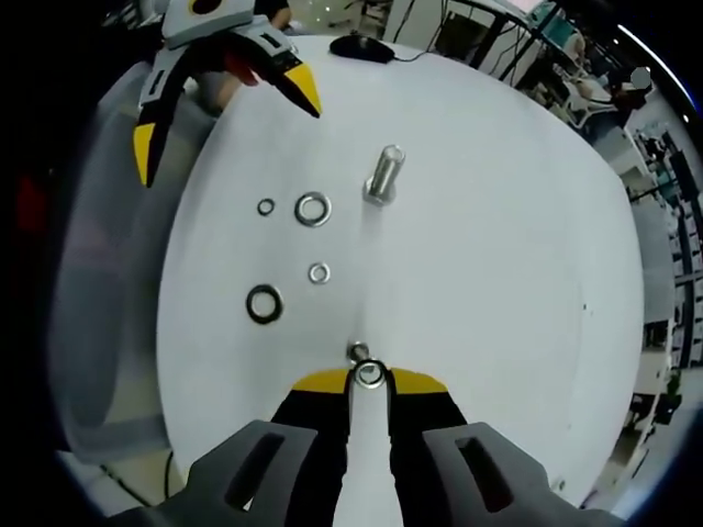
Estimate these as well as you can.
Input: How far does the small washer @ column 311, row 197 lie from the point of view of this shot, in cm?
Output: Roughly 21.4 centimetres
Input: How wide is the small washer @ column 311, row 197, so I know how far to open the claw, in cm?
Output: Roughly 3.5 centimetres
